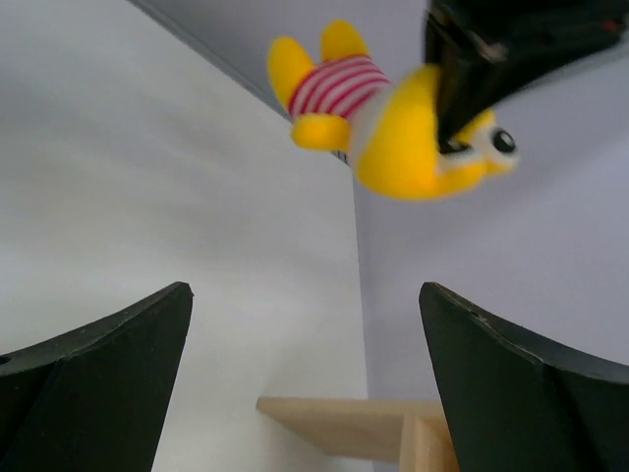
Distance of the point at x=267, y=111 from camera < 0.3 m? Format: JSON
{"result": false}
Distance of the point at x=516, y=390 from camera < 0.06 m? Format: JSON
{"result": false}
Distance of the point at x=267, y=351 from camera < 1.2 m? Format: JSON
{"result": true}
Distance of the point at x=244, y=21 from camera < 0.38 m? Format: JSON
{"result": false}
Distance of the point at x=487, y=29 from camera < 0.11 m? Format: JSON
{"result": false}
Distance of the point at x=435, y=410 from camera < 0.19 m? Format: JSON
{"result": false}
